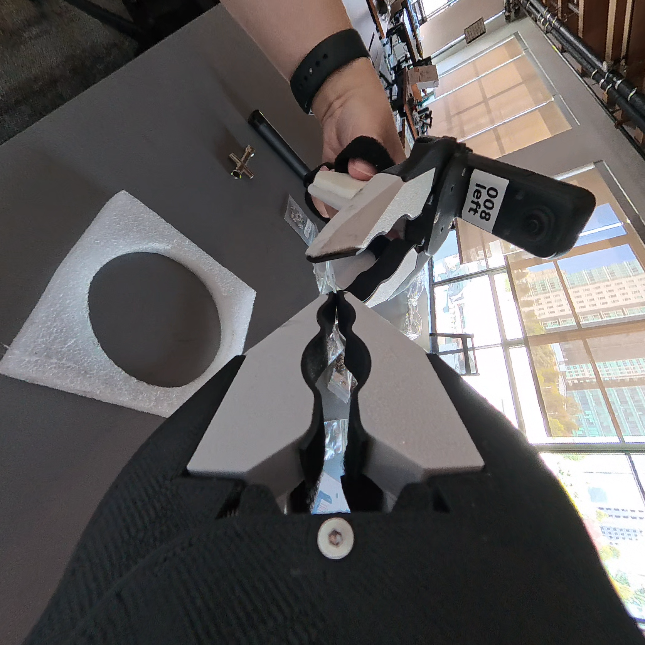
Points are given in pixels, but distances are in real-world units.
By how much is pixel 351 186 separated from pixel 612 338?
4.144 m

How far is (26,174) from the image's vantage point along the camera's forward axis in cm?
17.0

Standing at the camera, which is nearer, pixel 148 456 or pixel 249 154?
pixel 148 456

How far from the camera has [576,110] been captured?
15.378ft

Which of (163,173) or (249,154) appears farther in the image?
(249,154)

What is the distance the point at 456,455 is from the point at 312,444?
3.2 centimetres

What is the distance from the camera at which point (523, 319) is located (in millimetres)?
3669

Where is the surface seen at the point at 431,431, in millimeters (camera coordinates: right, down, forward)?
(25, 25, 70)

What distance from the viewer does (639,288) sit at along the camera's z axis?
309.8 cm

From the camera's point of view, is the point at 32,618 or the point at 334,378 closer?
the point at 32,618

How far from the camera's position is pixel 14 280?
157 mm

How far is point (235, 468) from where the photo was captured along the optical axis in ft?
0.216

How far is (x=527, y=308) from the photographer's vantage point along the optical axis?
371.3 cm

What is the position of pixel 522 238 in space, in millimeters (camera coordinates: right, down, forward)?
(138, -58, 206)

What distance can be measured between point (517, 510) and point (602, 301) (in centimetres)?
445.0

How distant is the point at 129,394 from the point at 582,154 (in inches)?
238.36

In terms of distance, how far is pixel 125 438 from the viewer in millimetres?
182

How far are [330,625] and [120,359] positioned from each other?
0.621ft

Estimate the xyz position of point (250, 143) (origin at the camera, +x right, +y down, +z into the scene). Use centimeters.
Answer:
(-7.5, -19.0, 33.5)

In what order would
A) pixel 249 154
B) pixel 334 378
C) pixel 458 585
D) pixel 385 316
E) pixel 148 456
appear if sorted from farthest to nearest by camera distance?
pixel 385 316, pixel 334 378, pixel 249 154, pixel 148 456, pixel 458 585

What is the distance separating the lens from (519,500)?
0.057 m

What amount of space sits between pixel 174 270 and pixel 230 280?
0.041 m

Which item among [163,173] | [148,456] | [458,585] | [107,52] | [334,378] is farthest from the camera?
[107,52]
